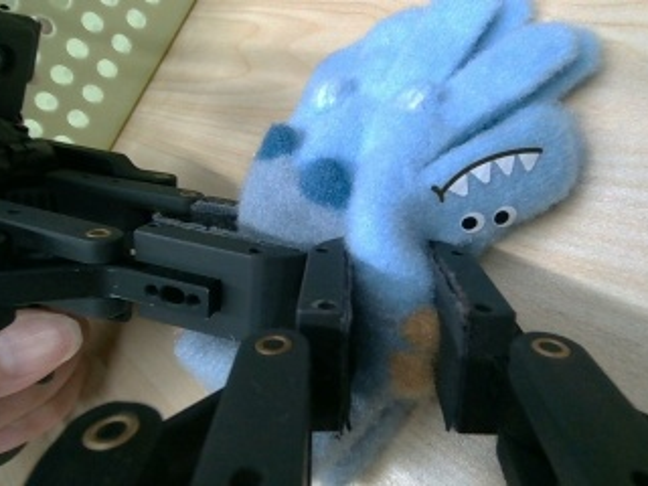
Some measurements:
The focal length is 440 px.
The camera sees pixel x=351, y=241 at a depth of 3.5in.
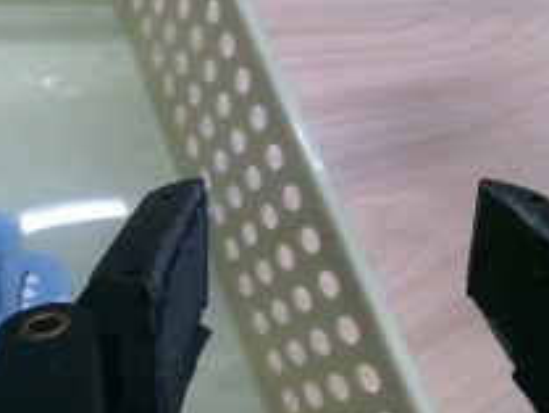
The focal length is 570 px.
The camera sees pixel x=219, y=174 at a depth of 8.7in.
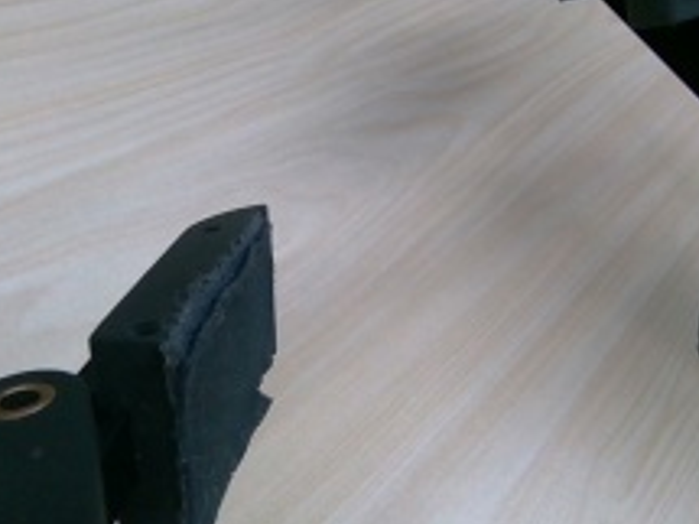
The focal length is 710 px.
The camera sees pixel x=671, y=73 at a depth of 18.2in.
